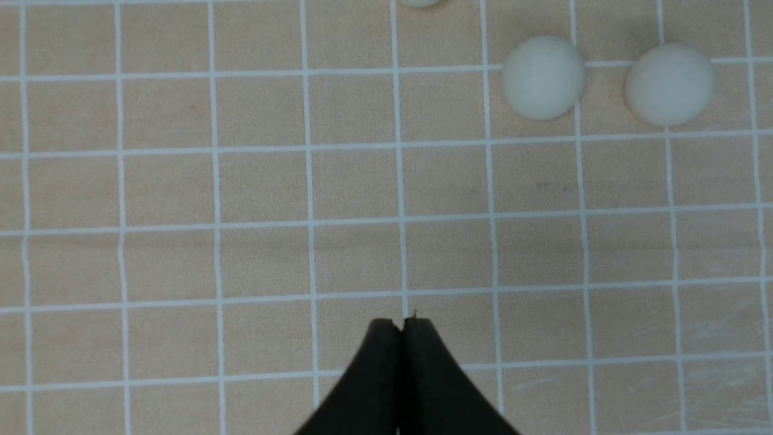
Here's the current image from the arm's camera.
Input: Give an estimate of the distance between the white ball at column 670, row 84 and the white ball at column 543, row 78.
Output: 0.060 metres
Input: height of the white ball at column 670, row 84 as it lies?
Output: 0.038 metres
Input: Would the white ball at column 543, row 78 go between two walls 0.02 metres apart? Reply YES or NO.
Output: NO
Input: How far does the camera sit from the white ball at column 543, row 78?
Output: 0.254 metres
